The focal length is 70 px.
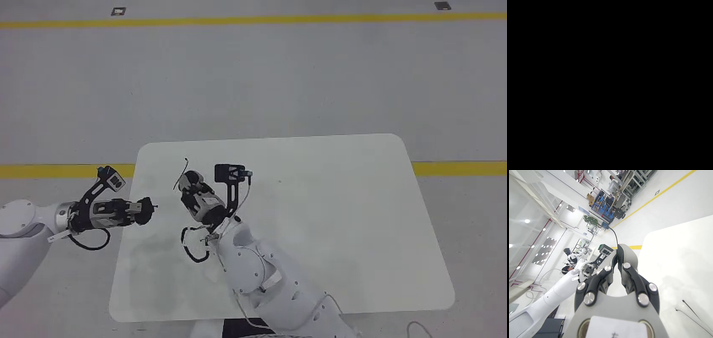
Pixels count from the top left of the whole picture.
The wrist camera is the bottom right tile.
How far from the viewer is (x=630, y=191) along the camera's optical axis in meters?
3.466

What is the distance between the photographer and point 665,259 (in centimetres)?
34.9

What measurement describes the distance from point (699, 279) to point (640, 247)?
1.357 meters

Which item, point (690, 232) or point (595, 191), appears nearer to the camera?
point (690, 232)

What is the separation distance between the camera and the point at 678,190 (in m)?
1.386

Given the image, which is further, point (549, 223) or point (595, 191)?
point (549, 223)

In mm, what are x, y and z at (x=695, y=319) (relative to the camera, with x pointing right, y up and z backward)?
(226, -207, -202)

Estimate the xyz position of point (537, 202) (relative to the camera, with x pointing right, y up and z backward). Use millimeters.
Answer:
(-5031, 2879, -4450)

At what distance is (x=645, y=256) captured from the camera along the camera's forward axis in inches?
18.44

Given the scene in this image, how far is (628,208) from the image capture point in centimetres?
339.2

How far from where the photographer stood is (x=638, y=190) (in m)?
3.323

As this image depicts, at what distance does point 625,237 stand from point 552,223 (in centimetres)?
722.2

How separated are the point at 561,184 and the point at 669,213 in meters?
5.342

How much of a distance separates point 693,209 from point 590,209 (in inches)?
187.89

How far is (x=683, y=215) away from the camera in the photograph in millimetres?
1105

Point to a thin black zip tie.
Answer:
(616, 238)

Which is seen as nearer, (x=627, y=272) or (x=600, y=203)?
(x=627, y=272)

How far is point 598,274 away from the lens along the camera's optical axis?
0.256 ft
